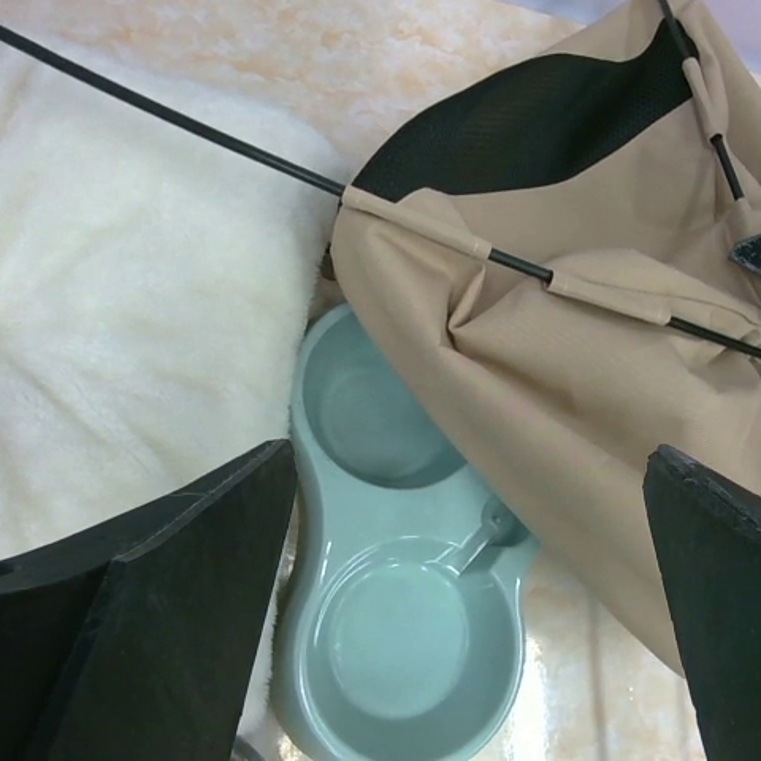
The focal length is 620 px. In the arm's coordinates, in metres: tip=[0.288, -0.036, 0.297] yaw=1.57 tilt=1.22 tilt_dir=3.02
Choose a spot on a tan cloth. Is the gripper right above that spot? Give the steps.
Tan cloth: at (557, 384)
Where the gripper would land: (347, 539)
Error right in the image ~ 0.088 m
Error up in the image ~ 0.070 m
Image right, in the arm's axes = (cos(yaw), sin(yaw)) = (cos(1.57), sin(1.57)) = (0.001, 1.000)
Image up, in the arm's axes = (-sin(yaw), cos(yaw)) = (-1.000, 0.001)
Move = error right * image right + error up * image up = 0.088 * (0.001, 1.000) + 0.070 * (-1.000, 0.001) = (-0.070, 0.088) m
Target = tip + move = (0.288, -0.036) + (-0.070, 0.088) = (0.218, 0.052) m
Distance to move = sqrt((-0.070)**2 + 0.088**2) = 0.112 m
Lined up (within 0.02 m)? 0.112 >= 0.02, so no
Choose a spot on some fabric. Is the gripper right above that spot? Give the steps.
Fabric: at (130, 273)
Where the gripper would land: (347, 539)
Error right in the image ~ -0.123 m
Error up in the image ~ 0.122 m
Image right, in the arm's axes = (cos(yaw), sin(yaw)) = (cos(1.57), sin(1.57)) = (0.001, 1.000)
Image up, in the arm's axes = (-sin(yaw), cos(yaw)) = (-1.000, 0.001)
Move = error right * image right + error up * image up = -0.123 * (0.001, 1.000) + 0.122 * (-1.000, 0.001) = (-0.122, -0.123) m
Target = tip + move = (0.288, -0.036) + (-0.122, -0.123) = (0.166, -0.159) m
Distance to move = sqrt((-0.122)**2 + (-0.123)**2) = 0.173 m
Lined up (within 0.02 m)? 0.173 >= 0.02, so no
